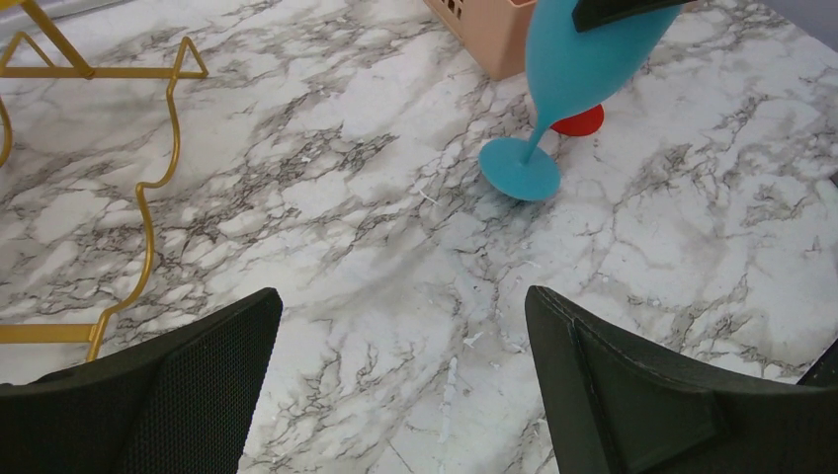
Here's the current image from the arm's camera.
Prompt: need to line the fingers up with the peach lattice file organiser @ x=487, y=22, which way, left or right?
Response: Right.

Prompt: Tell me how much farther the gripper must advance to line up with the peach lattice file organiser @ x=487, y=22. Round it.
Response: 0.37 m.

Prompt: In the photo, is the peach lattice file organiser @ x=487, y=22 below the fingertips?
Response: No.

